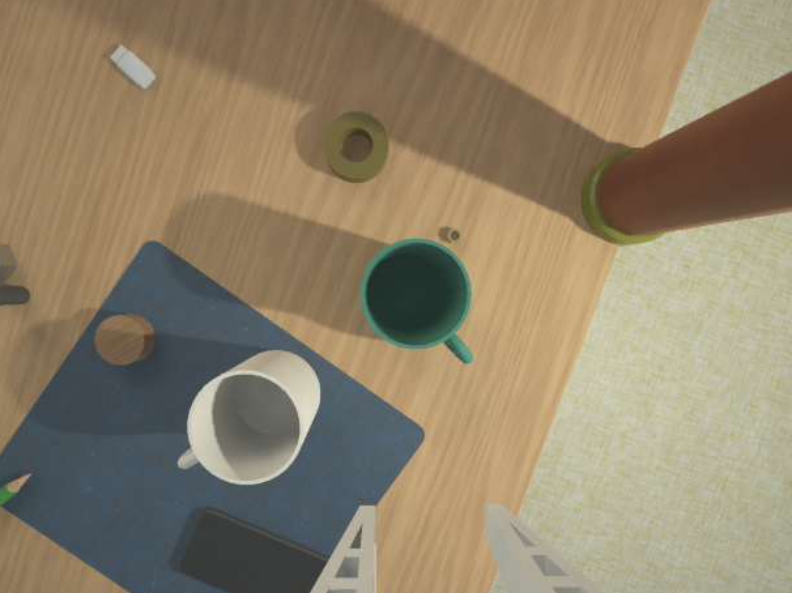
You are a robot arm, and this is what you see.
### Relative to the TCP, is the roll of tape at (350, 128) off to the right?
Nope.

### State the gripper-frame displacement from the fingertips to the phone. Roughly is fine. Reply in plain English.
The gripper-frame move from the fingertips to the phone is 143 millimetres left, 212 millimetres down and 293 millimetres forward.

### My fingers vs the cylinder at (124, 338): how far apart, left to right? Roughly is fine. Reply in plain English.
Centering the tool tip on the cylinder at (124, 338) calls for a sideways translation of 256 millimetres left.

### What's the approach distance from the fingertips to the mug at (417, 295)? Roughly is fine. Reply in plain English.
Along the tool axis, the mug at (417, 295) sits beyond the tool tip by 303 millimetres.

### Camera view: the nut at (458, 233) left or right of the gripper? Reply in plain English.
With the gripper as reference, the nut at (458, 233) sits to the right.

